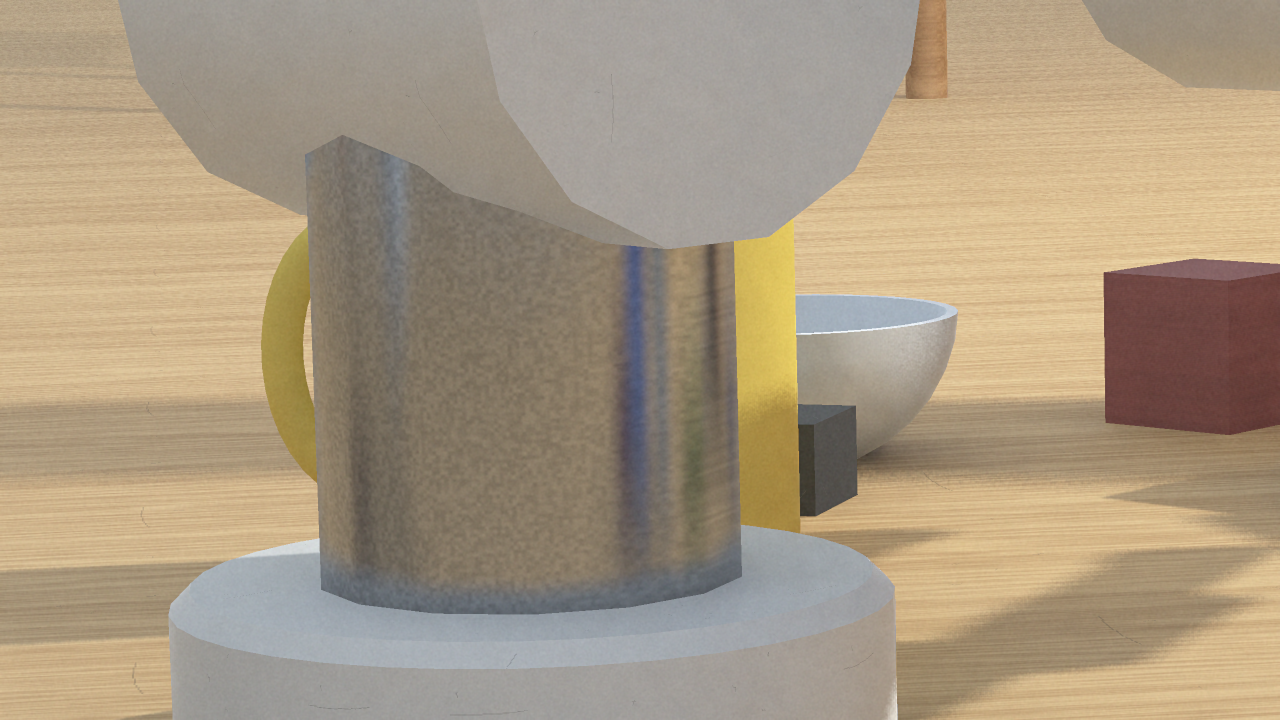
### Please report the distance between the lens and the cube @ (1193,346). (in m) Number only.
1.16

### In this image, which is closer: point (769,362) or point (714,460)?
point (714,460)

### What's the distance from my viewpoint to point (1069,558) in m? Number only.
0.96

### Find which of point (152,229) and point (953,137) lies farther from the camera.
point (953,137)

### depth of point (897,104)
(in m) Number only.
2.63

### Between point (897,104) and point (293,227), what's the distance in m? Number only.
0.83

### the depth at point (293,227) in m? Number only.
1.88

